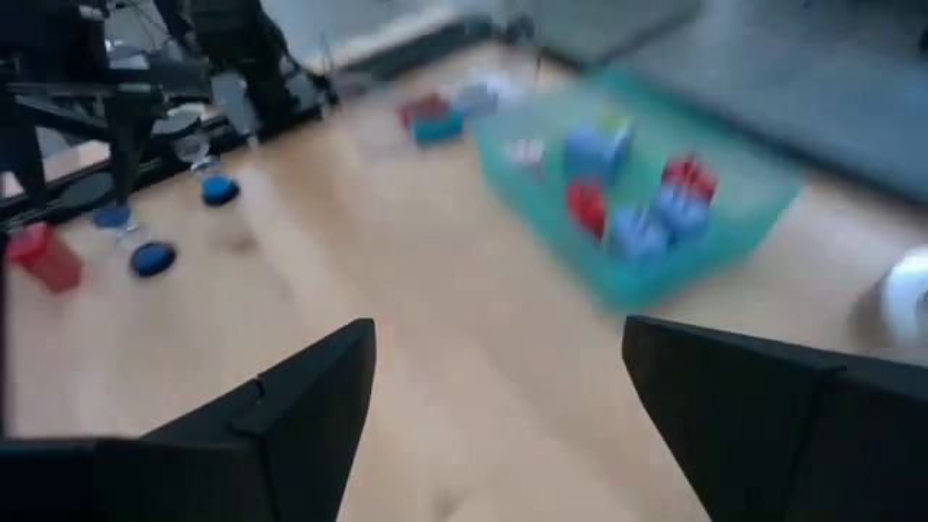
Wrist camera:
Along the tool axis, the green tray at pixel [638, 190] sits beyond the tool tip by 386 millimetres.
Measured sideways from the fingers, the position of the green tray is 171 millimetres to the right.
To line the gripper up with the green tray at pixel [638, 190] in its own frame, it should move 171 millimetres to the right and 49 millimetres down.
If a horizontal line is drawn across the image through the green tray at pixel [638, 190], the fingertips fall below it.
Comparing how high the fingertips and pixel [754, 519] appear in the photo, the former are higher.
